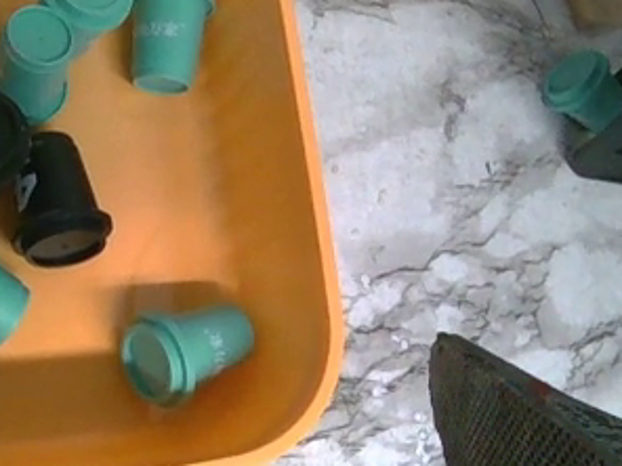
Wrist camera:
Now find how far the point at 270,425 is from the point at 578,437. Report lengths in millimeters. 188 mm
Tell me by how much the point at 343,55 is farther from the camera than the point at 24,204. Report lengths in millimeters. 127 mm
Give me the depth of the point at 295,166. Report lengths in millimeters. 301 mm
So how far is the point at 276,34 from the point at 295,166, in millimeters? 52 mm
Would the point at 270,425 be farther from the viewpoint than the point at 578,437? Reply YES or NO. YES
